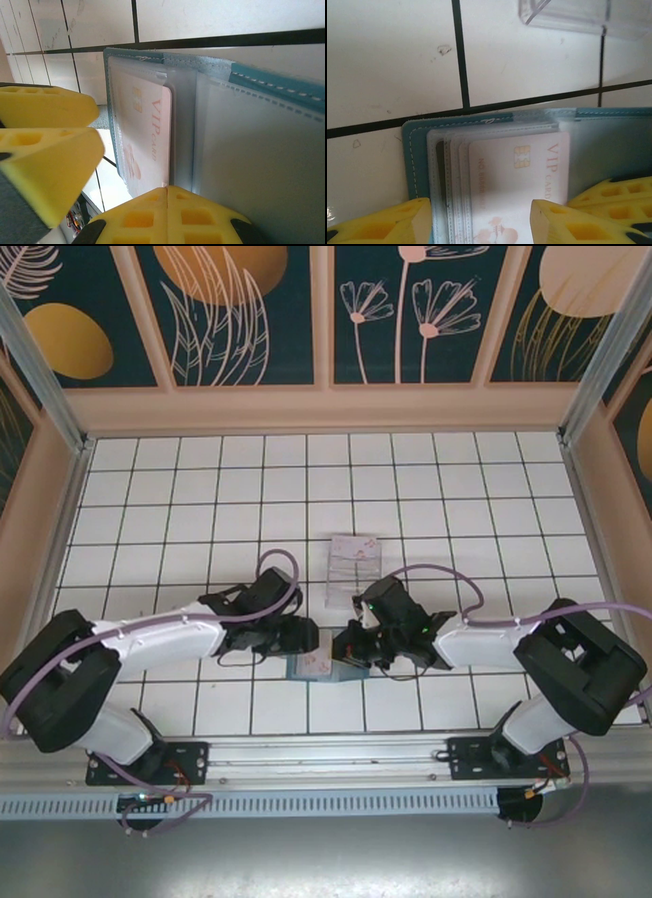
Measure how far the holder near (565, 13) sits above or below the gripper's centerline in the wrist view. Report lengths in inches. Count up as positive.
+3.1
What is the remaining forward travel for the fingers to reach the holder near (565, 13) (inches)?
2.8
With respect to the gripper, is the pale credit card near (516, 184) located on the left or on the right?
right
